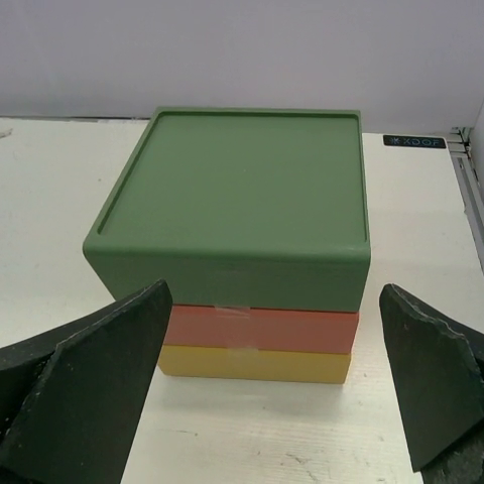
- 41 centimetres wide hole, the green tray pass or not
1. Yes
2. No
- 1.
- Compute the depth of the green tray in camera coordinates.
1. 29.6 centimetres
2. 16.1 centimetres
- 1.
